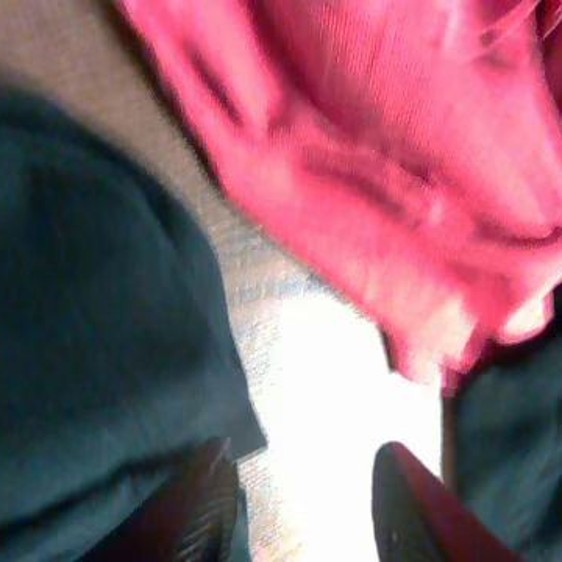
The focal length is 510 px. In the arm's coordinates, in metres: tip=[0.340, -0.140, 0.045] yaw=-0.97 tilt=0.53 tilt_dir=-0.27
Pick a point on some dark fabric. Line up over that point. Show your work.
Dark fabric: pixel (24, 367)
Spot straight below the gripper: (222, 383)
Gap right in the image ≈ -0.051 m
Gap up in the image ≈ 0.008 m
Image right, in the arm's axes = (cos(yaw), sin(yaw)) = (cos(-0.97), sin(-0.97)) = (0.565, -0.825)
Image up, in the arm's axes = (-sin(yaw), cos(yaw)) = (0.825, 0.565)
Move = gap right × image right + gap up × image up = -0.051 × (0.565, -0.825) + 0.008 × (0.825, 0.565) = (-0.022, 0.047) m
Target = tip + move = (0.340, -0.140) + (-0.022, 0.047) = (0.318, -0.093) m
Length of the move = √((-0.022)² + 0.047²) = 0.052 m
Already lined up (within 0.02 m)? 0.052 ≥ 0.02, so no
